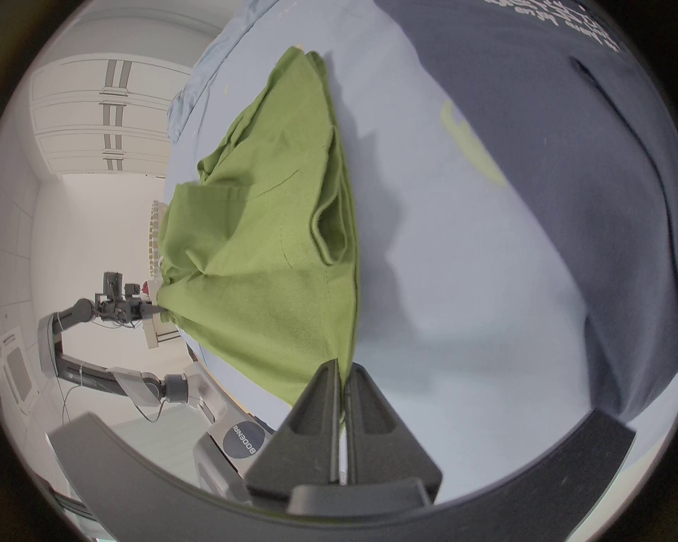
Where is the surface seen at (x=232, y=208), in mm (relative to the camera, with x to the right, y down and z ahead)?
(-98, -58, 149)

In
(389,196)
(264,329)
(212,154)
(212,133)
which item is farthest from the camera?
(212,133)

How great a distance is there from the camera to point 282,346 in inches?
4.80

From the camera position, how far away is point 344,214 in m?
0.093

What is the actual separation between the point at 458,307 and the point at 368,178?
75 millimetres

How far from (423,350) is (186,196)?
8.62 inches

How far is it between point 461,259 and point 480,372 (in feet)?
0.171

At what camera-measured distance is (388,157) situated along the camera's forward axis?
8.1 cm

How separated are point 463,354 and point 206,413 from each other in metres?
0.572

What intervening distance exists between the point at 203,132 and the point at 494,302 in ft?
1.742

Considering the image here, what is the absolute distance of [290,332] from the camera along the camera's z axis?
0.118 metres

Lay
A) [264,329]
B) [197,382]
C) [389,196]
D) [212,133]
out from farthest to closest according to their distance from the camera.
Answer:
[197,382]
[212,133]
[264,329]
[389,196]

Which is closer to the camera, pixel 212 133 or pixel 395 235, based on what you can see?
pixel 395 235

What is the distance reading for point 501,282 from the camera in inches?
2.30

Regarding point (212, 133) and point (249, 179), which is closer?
point (249, 179)

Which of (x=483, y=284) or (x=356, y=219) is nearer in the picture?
(x=483, y=284)

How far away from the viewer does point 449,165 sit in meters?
0.066

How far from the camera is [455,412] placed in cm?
6.8

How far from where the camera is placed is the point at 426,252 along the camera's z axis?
7.6 cm

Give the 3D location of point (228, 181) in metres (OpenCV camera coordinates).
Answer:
(-0.104, -0.085, 0.146)

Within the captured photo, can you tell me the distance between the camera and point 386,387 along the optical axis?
0.294ft

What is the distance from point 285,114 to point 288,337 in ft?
0.532

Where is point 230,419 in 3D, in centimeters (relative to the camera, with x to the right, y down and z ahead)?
(-20.6, 28.2, 25.5)
